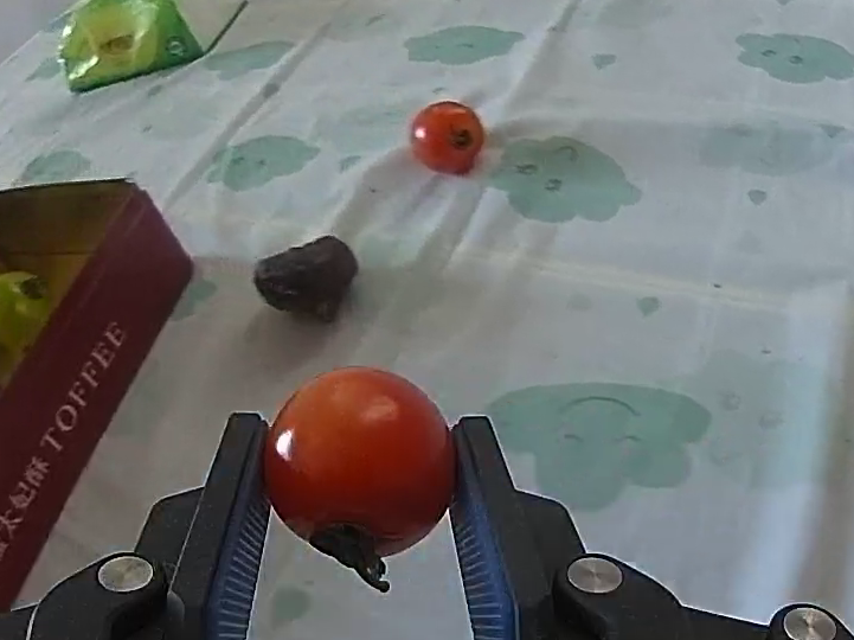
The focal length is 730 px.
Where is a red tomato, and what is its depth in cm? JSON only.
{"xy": [358, 478], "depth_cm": 10.4}
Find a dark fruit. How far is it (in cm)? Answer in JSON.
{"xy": [307, 275], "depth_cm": 26.6}
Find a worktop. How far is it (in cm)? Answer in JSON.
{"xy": [826, 343], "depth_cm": 19.6}
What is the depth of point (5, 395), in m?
0.233
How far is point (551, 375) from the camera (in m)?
0.229
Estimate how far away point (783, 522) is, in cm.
16.4
